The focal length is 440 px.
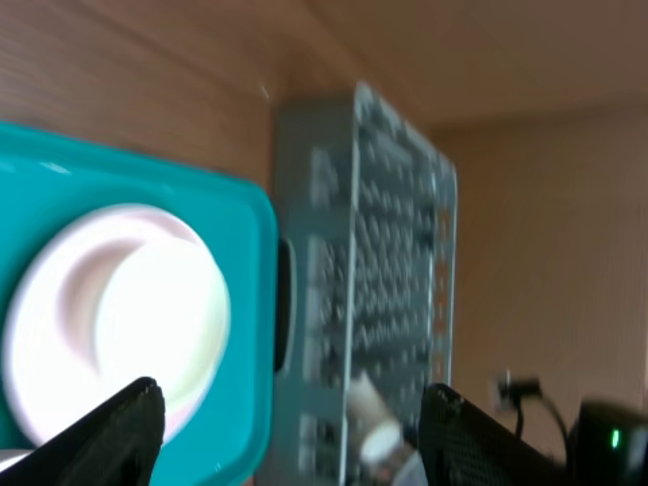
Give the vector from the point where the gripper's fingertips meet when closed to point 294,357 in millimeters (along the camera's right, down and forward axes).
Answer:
(-25, 90, 381)

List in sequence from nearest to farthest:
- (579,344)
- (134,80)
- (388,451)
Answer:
(134,80)
(388,451)
(579,344)

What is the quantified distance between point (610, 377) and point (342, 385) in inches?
29.00

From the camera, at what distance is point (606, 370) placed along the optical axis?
3.023ft

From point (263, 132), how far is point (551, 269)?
29.98 inches

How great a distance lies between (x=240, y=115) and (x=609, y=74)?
64.9 centimetres

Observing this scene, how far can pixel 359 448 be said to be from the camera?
19.76 inches

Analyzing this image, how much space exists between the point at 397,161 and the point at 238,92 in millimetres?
277

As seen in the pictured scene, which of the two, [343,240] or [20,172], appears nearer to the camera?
[20,172]

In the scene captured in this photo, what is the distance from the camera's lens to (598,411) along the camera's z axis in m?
0.436

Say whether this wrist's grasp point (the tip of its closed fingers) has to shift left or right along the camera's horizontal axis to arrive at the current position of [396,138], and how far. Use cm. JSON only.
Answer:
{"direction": "right", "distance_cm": 10.5}

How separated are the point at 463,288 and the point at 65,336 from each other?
3.038 ft

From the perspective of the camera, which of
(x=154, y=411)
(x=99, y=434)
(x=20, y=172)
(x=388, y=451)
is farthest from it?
(x=388, y=451)

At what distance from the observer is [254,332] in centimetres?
47.4

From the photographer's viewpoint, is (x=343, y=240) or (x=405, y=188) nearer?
(x=343, y=240)

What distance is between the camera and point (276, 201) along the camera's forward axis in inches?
19.61

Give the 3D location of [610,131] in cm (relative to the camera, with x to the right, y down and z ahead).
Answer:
(59.1, -23.1, 94.4)

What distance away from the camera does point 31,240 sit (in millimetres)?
265

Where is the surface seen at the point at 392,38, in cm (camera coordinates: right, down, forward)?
(9.8, -29.9, 64.8)

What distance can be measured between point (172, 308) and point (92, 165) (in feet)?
0.387

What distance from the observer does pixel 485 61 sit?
71.1 cm

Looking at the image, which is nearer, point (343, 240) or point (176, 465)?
point (176, 465)

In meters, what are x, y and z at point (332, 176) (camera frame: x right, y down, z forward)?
(0.008, -0.072, 0.474)

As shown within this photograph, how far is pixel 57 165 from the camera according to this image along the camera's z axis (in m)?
0.279

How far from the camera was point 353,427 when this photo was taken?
0.512 metres

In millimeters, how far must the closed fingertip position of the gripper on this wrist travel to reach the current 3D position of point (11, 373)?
226

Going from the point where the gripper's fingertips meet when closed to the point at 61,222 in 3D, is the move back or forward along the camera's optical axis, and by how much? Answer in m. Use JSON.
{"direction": "forward", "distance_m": 0.188}
